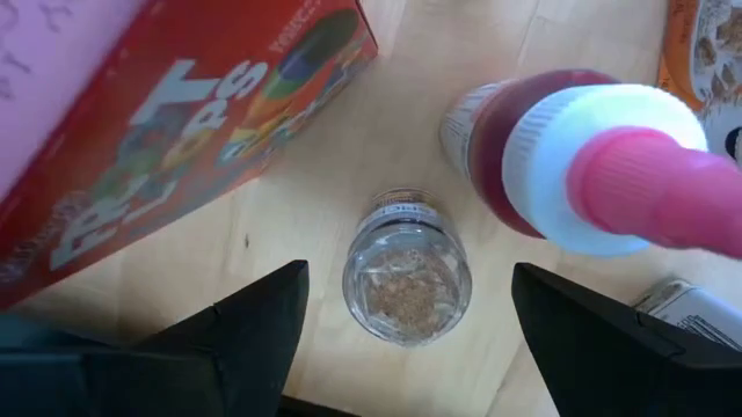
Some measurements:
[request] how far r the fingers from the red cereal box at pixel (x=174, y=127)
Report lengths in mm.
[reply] 75 mm
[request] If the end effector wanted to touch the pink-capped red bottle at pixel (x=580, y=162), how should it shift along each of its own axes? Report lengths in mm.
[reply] right: 20 mm, up: 43 mm, back: 42 mm
